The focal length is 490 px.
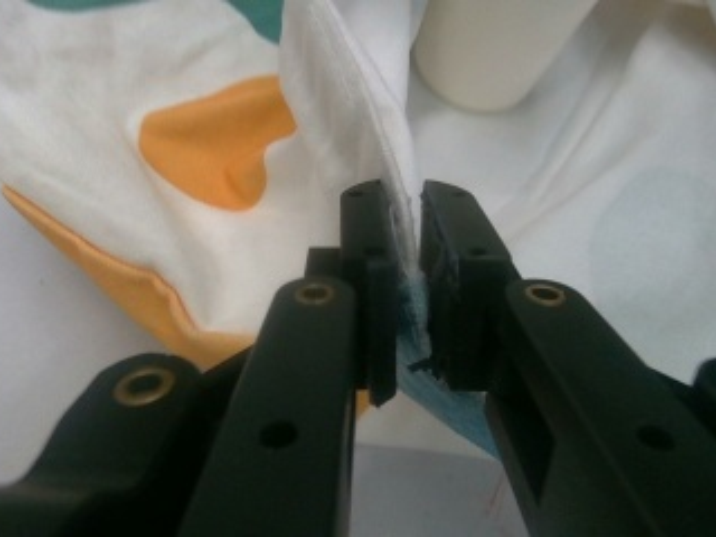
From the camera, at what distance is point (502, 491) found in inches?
6.77

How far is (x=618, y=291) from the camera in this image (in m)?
0.21

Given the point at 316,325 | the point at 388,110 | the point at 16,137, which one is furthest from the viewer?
the point at 16,137

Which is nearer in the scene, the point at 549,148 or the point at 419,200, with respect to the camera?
the point at 419,200

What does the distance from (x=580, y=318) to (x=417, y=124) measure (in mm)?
170

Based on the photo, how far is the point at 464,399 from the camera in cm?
9.8

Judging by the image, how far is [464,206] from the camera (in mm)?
103

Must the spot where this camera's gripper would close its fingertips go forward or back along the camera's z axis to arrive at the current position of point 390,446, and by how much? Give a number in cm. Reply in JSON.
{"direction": "forward", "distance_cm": 6.6}

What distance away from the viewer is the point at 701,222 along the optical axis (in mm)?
226

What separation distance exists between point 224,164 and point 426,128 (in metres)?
0.09

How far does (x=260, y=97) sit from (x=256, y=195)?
44 millimetres

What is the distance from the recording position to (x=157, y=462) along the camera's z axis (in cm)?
5.3

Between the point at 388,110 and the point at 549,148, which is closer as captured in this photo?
the point at 388,110

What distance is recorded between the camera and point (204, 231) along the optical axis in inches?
7.39

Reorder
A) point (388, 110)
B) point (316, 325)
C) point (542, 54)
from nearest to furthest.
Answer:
point (316, 325), point (388, 110), point (542, 54)

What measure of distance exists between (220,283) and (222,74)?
3.96 inches

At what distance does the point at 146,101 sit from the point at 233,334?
0.11 meters

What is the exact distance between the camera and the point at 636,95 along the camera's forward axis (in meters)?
0.24

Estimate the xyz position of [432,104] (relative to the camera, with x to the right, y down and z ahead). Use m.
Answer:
(0.036, -0.078, 0.231)

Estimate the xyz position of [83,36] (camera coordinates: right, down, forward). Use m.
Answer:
(-0.108, -0.091, 0.192)

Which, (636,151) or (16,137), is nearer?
(16,137)

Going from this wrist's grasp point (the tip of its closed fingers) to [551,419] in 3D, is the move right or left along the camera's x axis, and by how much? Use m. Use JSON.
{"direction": "right", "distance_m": 0.018}

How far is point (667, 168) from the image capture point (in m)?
0.23

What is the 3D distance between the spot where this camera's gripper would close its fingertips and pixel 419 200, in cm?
1.3

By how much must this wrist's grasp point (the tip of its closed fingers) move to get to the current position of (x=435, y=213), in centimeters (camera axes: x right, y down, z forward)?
(0.9, -0.7, -0.7)

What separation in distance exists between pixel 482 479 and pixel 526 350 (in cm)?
12.3

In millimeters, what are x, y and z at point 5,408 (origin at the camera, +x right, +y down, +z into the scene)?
(-113, 45, 157)
